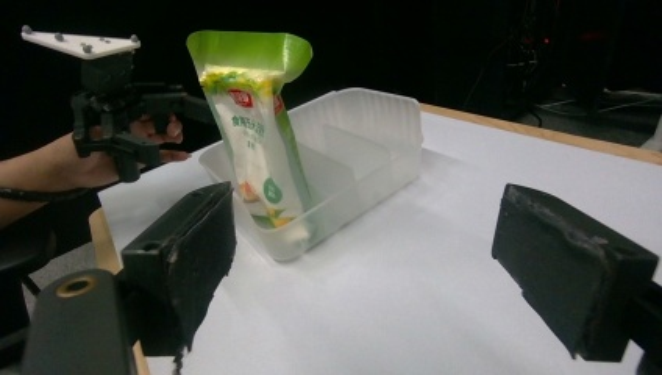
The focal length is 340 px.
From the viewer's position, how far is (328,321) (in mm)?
280

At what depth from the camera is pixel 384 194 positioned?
15.43 inches

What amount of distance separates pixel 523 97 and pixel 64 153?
6.428 feet

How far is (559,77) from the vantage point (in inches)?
75.17

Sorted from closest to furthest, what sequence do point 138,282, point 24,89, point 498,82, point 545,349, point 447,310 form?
point 138,282 → point 545,349 → point 447,310 → point 24,89 → point 498,82

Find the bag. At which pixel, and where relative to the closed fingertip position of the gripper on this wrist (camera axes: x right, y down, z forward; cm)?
(255, 130), offset (-8.0, -6.0, 21.1)

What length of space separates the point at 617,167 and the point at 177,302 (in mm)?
457

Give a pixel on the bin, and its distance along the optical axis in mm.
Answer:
[375, 130], 464 mm

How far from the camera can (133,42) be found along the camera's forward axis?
345 mm

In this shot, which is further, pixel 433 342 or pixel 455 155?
pixel 455 155

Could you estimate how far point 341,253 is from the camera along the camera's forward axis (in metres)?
0.340

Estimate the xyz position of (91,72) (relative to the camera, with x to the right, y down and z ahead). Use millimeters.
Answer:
(-229, -110, 323)

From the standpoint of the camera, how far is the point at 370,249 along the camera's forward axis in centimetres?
33.8

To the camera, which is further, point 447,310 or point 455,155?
point 455,155

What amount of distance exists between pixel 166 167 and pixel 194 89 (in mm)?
706

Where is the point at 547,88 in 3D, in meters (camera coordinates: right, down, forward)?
(1.212, -0.552, 1.883)

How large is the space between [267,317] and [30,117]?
44.67 inches

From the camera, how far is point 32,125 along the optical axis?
3.295ft

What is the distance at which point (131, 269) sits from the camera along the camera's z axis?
0.063m
